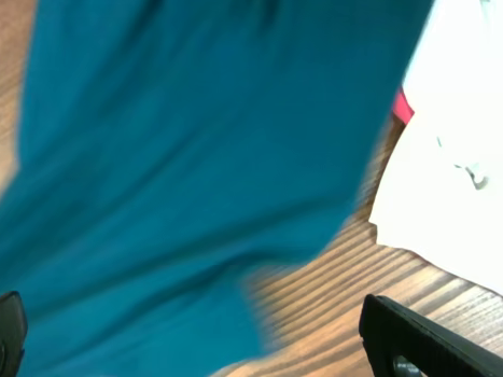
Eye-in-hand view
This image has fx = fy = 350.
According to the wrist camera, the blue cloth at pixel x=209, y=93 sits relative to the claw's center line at 0.006 meters up.
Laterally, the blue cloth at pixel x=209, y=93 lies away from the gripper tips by 0.007 meters right.
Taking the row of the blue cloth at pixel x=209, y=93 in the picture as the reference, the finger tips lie below it.
